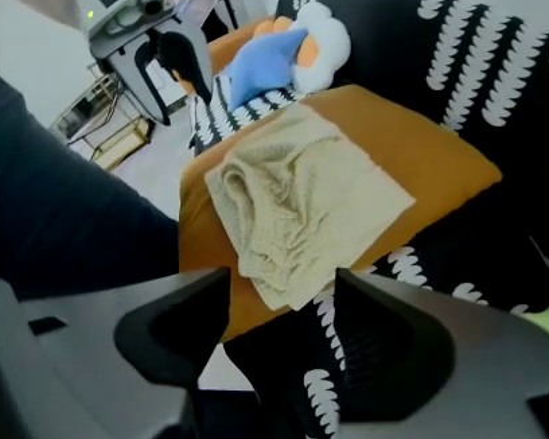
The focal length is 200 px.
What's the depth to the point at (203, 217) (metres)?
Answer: 0.296
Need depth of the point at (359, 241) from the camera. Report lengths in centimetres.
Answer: 19.3
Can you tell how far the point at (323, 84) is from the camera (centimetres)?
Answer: 47.6
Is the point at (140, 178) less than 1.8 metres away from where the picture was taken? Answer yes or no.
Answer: Yes
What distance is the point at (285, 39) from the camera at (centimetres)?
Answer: 47.6
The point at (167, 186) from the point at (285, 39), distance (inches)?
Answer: 42.3
